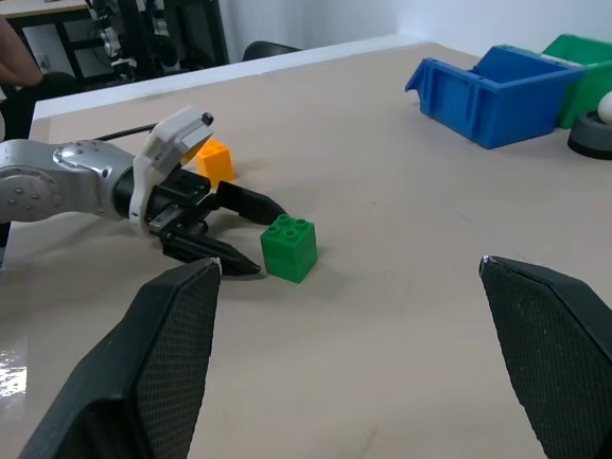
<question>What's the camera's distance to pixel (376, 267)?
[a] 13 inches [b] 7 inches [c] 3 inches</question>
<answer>[a] 13 inches</answer>
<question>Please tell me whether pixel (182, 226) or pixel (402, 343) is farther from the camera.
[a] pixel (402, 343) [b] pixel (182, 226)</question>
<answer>[b] pixel (182, 226)</answer>
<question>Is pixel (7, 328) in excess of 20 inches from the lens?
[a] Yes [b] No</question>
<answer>[b] No</answer>
